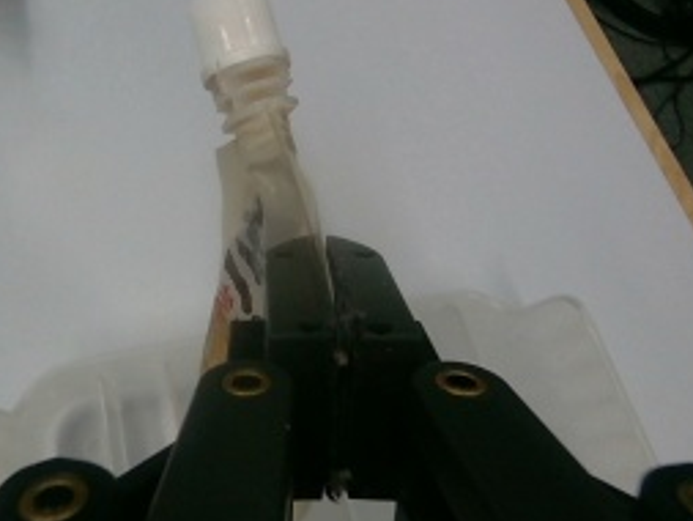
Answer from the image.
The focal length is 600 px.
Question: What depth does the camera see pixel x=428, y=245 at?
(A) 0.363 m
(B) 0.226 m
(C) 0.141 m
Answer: (A)

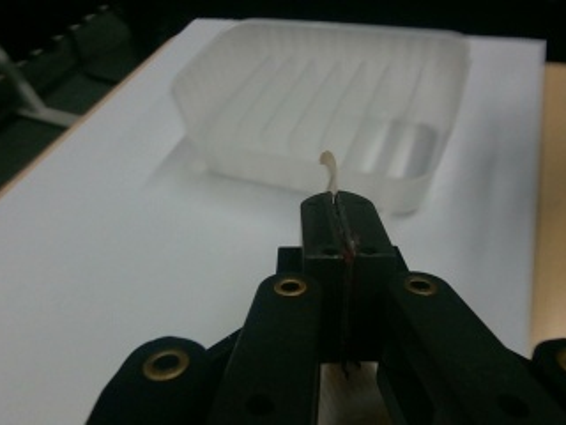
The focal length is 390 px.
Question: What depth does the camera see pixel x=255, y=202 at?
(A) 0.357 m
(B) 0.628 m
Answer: (A)

